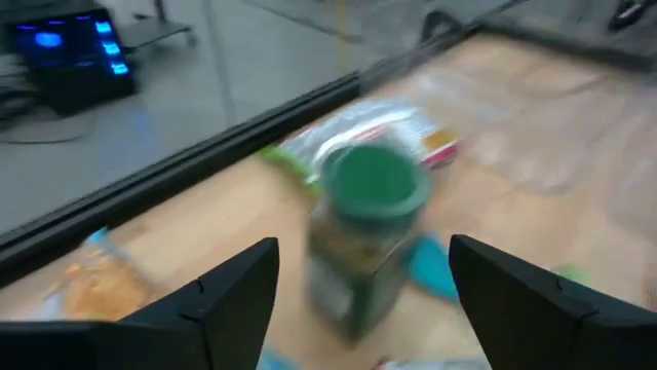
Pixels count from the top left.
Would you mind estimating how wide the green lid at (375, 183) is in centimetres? ~4.3 cm
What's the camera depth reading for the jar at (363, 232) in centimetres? ~12.5 cm
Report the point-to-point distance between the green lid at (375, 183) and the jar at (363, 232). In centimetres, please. ~2.0 cm
